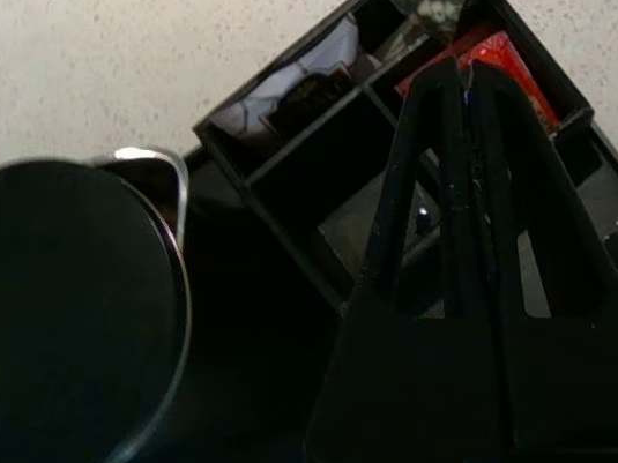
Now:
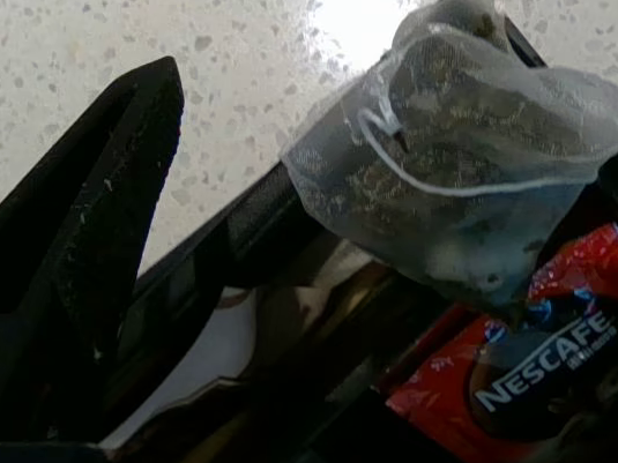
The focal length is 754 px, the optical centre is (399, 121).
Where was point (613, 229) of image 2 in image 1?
[501, 34]
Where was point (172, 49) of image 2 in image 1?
out of view
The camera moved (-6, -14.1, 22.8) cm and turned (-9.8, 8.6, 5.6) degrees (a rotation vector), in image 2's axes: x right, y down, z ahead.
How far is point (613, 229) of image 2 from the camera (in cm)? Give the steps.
Same point in image 1: (501, 34)
Lens distortion: small
Without the rotation = (501, 34) rotated by (9.8, -8.6, -5.6) degrees = (373, -104)
Disparity in y = -104 - 229 = -333 px
Pixels from centre = -104 - 121 = -225 px
Depth = (focal length * move down - pixels from centre * move ahead) / disparity = (754 * (-14.1) - (-225) * 22.8) / (-333) = (-10631.4 - (-5130)) / (-333) = -5501.4 / (-333) = 16.5 cm
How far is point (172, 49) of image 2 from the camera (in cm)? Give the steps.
Same point in image 1: out of view, so can't triangulate
Depth by eye ~ 23.7 cm
